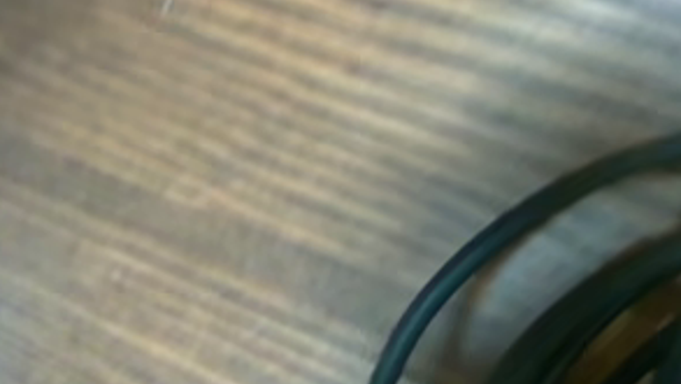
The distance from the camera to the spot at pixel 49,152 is 157 millimetres.
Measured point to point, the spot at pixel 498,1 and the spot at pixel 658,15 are 24 millimetres apart.
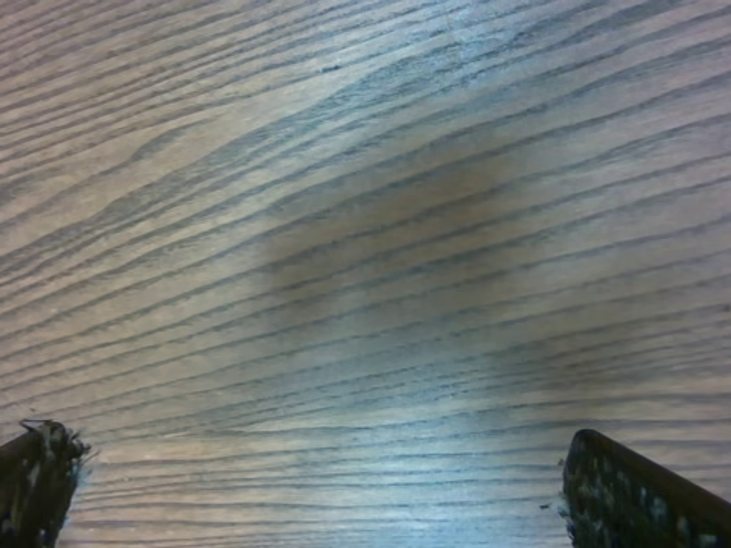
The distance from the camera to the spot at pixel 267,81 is 163 millimetres.
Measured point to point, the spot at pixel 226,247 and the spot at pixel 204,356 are 47 millimetres apart.
